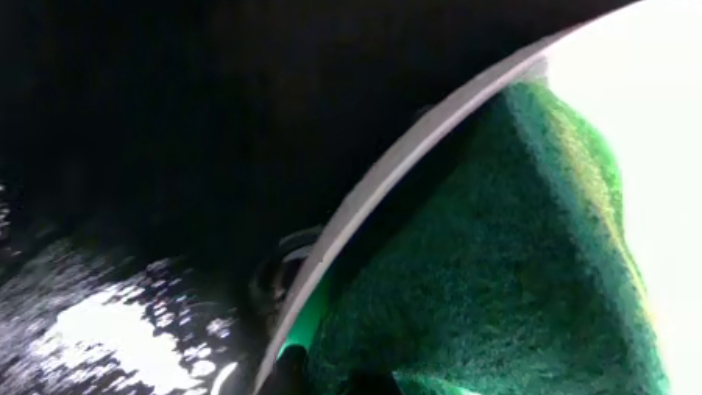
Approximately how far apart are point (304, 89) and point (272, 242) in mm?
32

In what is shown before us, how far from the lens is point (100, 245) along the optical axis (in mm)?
94

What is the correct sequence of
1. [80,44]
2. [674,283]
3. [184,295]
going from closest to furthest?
[80,44] < [184,295] < [674,283]

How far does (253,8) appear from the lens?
0.288 ft

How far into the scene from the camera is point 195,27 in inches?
3.38

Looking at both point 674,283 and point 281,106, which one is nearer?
point 281,106

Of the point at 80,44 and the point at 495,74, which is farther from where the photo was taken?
the point at 495,74

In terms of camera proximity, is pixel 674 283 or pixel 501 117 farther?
pixel 674 283

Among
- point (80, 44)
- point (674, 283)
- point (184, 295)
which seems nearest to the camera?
point (80, 44)

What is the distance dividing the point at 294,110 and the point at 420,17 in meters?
0.03

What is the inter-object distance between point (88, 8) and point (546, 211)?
88 mm

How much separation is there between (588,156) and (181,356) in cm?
9.7

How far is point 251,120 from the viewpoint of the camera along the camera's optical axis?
0.310 feet

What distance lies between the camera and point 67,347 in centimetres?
9.9

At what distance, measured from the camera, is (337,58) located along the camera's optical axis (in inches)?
3.74

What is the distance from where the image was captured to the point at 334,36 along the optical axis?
9.3 cm

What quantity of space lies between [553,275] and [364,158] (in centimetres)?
4.2

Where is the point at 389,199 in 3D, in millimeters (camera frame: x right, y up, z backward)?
(7, 0, -99)

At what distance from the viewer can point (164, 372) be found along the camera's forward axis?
0.11 m

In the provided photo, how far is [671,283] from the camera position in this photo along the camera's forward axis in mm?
147

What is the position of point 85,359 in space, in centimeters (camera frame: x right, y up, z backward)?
(-5.5, -3.3, -10.1)

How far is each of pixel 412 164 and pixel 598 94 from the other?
4.9 centimetres

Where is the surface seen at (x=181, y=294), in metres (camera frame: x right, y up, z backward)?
(-0.035, -0.020, -0.102)
